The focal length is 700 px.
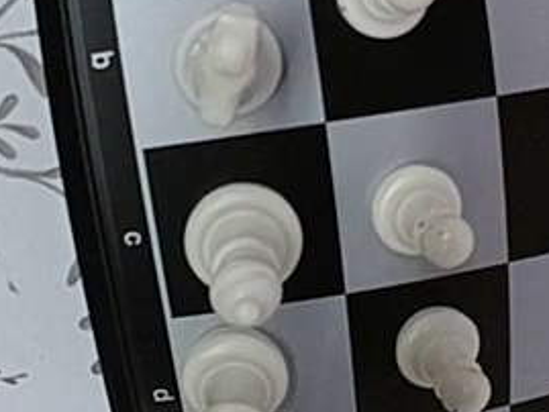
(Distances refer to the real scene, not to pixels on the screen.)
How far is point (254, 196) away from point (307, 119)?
16mm

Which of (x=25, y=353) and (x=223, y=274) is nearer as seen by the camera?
(x=223, y=274)

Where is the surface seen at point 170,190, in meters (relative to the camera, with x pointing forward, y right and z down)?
(0.118, -0.018, -0.003)

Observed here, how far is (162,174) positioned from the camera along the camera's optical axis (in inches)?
4.63

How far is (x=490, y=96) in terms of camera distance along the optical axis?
0.391 feet

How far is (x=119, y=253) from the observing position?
12.1cm

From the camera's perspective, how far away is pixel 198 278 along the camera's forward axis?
12.2 centimetres

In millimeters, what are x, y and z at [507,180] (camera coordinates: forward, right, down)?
(123, 42, -4)

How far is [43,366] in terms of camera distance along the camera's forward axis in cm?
14.3

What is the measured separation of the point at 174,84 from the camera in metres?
0.11

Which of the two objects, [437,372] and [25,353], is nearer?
[437,372]

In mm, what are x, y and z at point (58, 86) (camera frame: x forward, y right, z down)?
(114, -37, -20)

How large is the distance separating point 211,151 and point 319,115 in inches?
0.76

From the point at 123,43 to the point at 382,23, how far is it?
0.04 meters

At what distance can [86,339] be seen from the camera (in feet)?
0.47

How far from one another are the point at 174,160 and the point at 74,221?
0.02 m

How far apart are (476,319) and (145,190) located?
2.60 inches

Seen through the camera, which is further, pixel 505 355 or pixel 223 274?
pixel 505 355

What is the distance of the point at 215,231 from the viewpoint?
0.371ft

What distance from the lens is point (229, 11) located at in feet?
0.37

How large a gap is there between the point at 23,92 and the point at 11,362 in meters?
0.06
